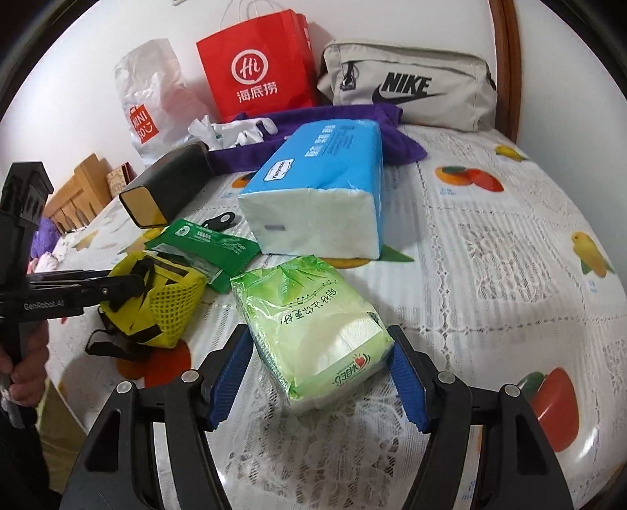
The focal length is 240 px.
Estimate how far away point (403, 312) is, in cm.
13.0
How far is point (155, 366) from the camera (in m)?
0.127
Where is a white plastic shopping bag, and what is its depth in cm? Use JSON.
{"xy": [153, 102], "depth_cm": 34.2}
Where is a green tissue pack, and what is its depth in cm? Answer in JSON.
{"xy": [314, 330], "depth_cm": 10.1}
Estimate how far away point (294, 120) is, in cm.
41.6
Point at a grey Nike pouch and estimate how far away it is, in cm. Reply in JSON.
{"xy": [408, 84], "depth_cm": 31.8}
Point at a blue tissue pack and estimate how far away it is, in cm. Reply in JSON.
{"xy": [318, 184], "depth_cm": 13.3}
